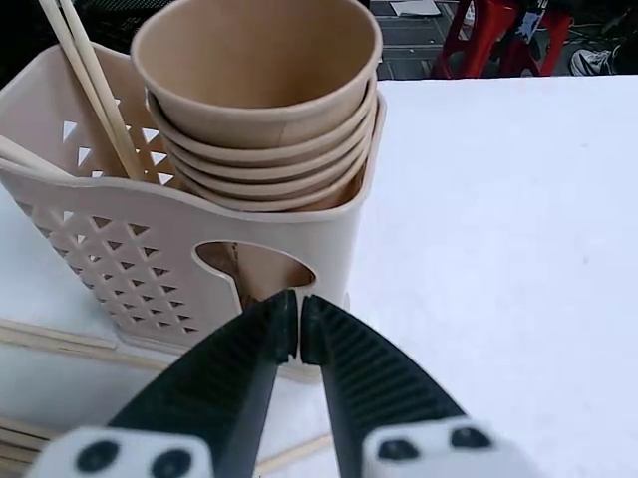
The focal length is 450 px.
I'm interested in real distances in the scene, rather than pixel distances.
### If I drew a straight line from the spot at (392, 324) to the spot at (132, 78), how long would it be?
203 mm

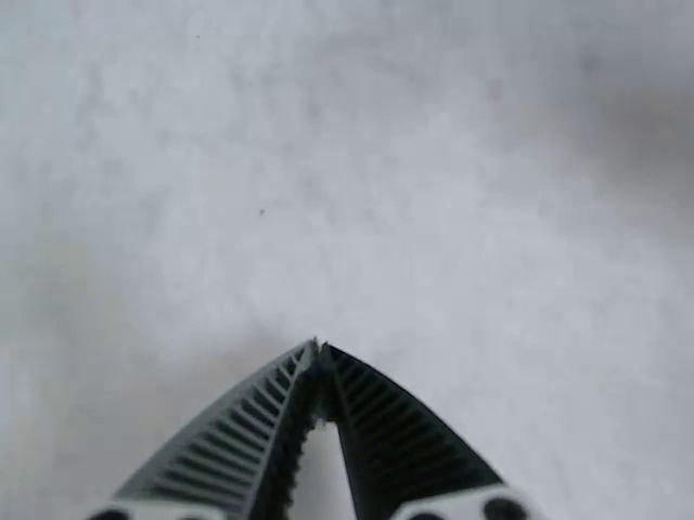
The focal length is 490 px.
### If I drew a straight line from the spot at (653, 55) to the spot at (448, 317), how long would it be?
96 mm

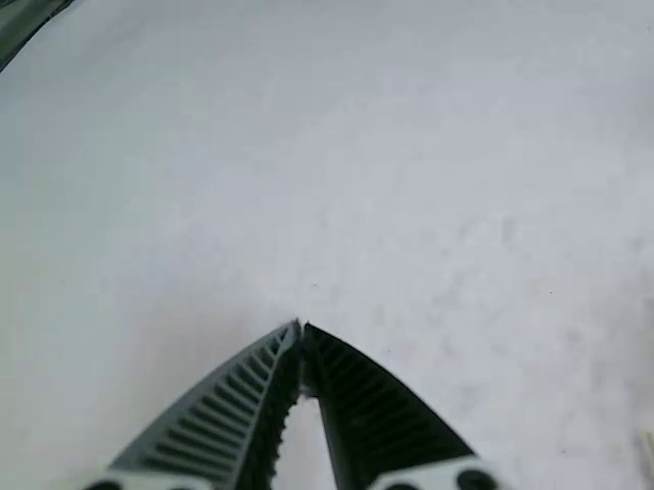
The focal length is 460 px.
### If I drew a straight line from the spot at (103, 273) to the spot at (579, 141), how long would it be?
235 mm

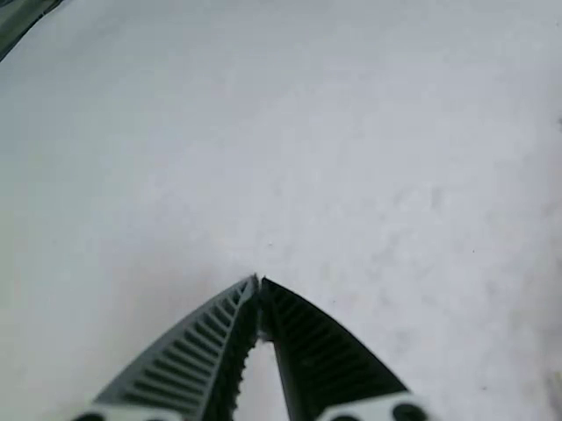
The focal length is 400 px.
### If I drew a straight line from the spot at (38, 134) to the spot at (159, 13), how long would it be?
131 mm

